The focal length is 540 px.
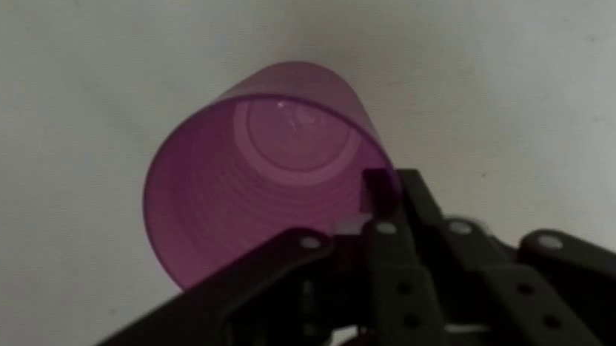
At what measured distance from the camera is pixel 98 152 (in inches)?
10.35

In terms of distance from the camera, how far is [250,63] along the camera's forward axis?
0.24 m

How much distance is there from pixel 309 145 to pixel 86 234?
0.13 metres

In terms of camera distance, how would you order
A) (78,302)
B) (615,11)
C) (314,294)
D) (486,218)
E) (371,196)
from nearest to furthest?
(314,294) < (371,196) < (615,11) < (486,218) < (78,302)

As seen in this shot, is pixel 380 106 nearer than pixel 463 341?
No

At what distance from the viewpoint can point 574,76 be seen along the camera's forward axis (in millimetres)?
250

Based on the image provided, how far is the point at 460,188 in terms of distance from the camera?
0.28 m

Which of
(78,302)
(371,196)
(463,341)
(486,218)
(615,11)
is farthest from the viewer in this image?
(78,302)

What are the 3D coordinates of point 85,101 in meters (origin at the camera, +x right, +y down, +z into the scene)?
(-0.105, -0.034, 0.251)

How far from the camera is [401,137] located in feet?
0.86

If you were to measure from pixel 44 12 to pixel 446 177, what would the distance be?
203mm

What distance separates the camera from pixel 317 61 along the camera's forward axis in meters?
0.24

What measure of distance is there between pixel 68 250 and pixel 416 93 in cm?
19.8

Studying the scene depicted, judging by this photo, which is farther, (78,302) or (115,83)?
(78,302)

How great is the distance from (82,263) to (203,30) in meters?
0.15

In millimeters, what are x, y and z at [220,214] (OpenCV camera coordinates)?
(-32, 15, 198)

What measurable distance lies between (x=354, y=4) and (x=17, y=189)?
191 mm

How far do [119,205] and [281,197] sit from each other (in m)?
0.10

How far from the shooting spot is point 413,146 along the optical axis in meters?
0.26

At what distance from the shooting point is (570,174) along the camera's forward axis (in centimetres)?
27.3

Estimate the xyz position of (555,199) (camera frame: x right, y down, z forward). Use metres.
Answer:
(0.124, 0.013, 0.279)

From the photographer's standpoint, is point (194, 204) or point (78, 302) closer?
point (194, 204)

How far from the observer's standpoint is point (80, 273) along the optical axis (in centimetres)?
29.5
